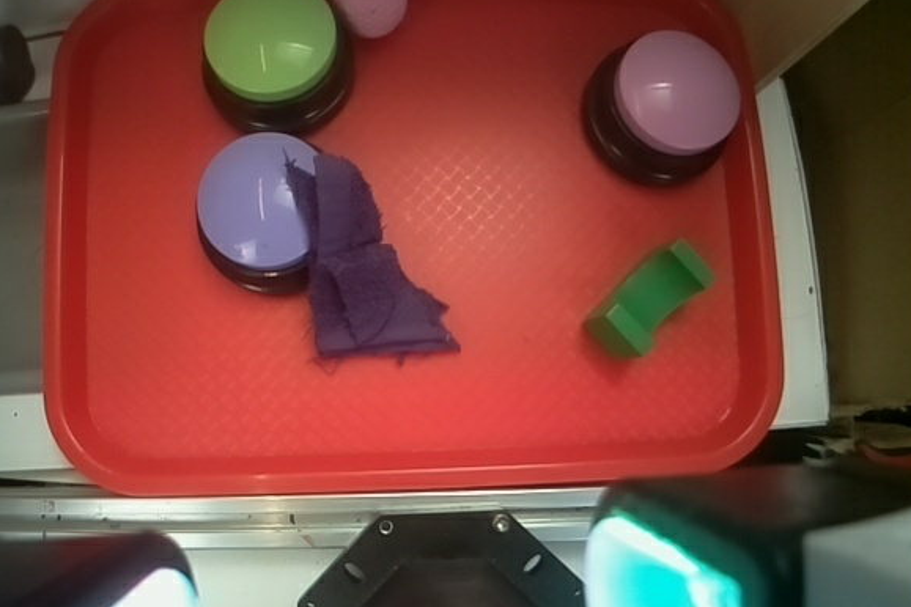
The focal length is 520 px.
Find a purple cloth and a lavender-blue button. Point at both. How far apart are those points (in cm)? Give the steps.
Purple cloth: pixel (364, 275), depth ≈ 25.9 cm
Lavender-blue button: pixel (257, 205), depth ≈ 25.3 cm
Offset in the image plane ≈ 6.3 cm
Depth offset = 25.9 - 25.3 = 0.6 cm
Straight-line distance = √(offset in the image plane² + depth offset²) = √(6.3² + 0.6²) = 6.3 cm
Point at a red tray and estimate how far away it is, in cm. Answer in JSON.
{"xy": [549, 417], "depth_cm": 28.8}
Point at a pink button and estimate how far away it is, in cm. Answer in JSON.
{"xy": [669, 99], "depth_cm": 26.0}
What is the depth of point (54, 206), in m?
0.275
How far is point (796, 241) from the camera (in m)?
0.297
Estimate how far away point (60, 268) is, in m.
0.275
